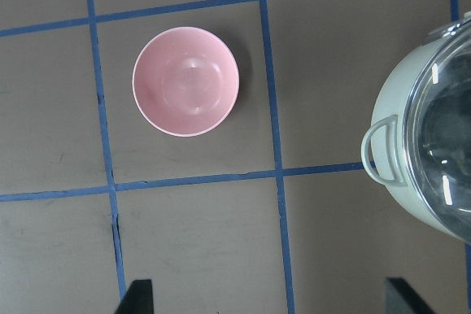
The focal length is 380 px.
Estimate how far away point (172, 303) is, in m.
0.538
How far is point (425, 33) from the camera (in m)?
0.483
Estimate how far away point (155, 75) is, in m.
0.495
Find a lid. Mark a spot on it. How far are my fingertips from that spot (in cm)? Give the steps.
Where the fingertips would meet: pixel (265, 287), depth ~ 16.0 cm
Lid: pixel (448, 126), depth ~ 43.7 cm
Forward = object depth - fingertip depth = 43.7 - 16.0 = 27.7 cm
Right of the fingertips ~ 23.3 cm
Down from the fingertips ~ -8.7 cm
Total distance = sqrt(forward**2 + right**2 + down**2) = sqrt(27.7**2 + 23.3**2 + (-8.7)**2) = 37.2 cm
